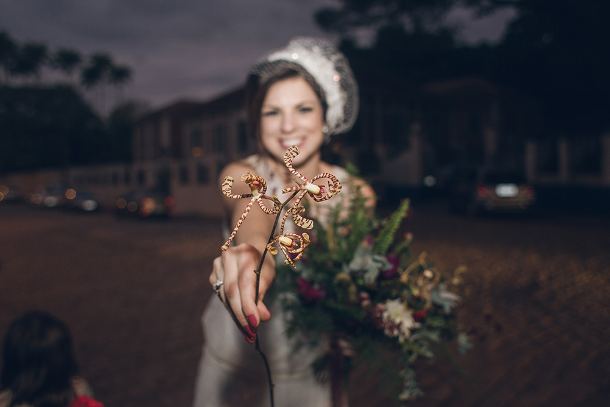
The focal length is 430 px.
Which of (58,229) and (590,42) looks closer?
(590,42)

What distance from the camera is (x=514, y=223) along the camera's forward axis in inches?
503

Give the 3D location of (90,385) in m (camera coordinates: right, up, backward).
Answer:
(-1.86, -1.58, -3.71)

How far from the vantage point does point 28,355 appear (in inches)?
86.7

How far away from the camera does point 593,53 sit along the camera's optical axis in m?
13.1

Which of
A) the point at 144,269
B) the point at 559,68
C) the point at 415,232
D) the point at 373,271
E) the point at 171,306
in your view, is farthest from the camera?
the point at 559,68

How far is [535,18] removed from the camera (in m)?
12.2

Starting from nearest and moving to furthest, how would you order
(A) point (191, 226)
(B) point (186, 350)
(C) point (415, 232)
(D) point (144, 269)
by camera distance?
(B) point (186, 350)
(D) point (144, 269)
(C) point (415, 232)
(A) point (191, 226)

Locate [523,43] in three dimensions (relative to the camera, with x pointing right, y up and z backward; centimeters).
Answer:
(1046, 768, -2050)

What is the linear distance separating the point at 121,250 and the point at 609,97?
2284cm

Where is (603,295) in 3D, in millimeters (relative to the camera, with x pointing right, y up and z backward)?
(3929, -1204, -5637)

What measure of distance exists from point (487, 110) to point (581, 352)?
27.2m

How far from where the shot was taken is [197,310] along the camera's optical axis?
5.81m

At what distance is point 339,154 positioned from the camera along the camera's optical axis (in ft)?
7.04

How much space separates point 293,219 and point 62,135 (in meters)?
54.6

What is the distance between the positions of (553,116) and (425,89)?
8.13 meters

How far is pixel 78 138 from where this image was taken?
48000 mm

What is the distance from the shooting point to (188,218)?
1962 cm

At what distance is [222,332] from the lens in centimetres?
158

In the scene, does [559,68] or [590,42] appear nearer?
[590,42]

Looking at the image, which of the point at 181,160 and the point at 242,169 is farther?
the point at 181,160

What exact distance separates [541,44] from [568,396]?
21.1m

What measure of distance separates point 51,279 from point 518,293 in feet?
26.2
